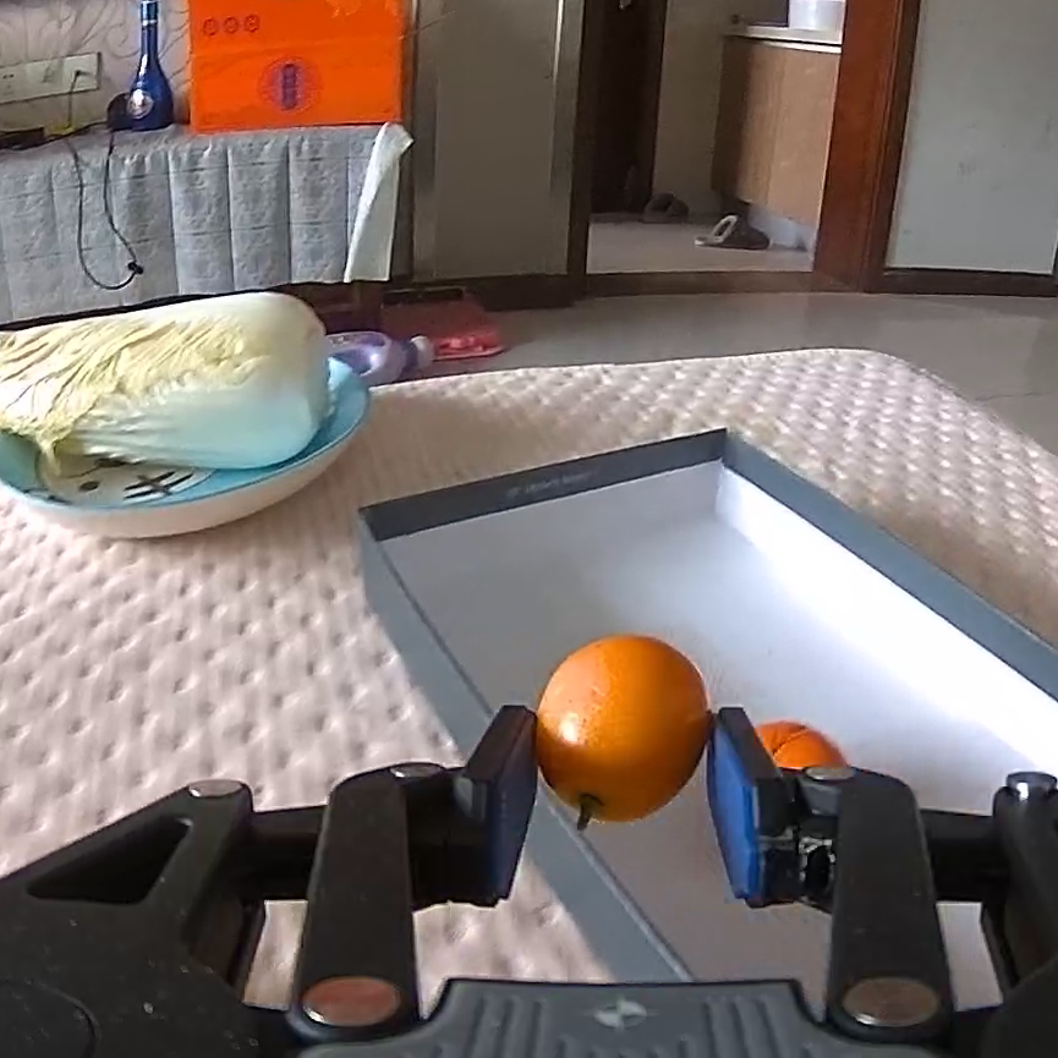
Prompt: How wide does the smooth orange measure? No need to be exact.
Response: 0.03 m.

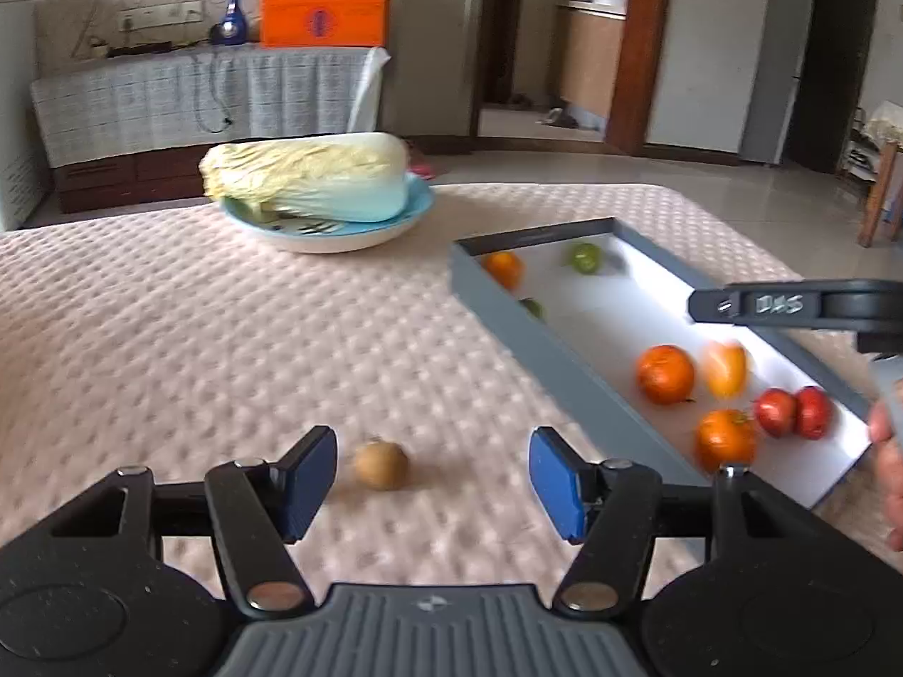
Prompt: How wide does the small brown fruit measure? No need to be exact.
Response: 0.03 m.

